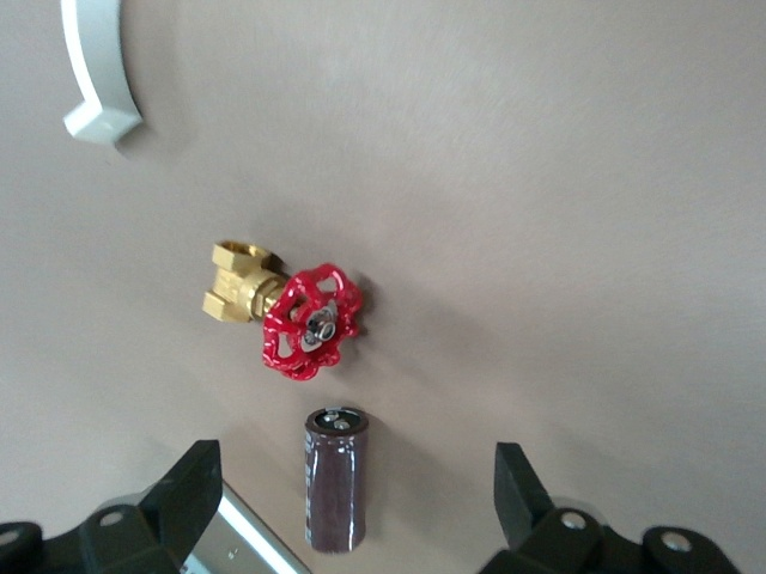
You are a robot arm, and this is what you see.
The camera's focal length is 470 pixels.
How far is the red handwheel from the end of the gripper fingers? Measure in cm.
6.3 cm

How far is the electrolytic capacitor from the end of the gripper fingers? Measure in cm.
6.0 cm

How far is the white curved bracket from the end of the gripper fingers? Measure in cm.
22.0 cm

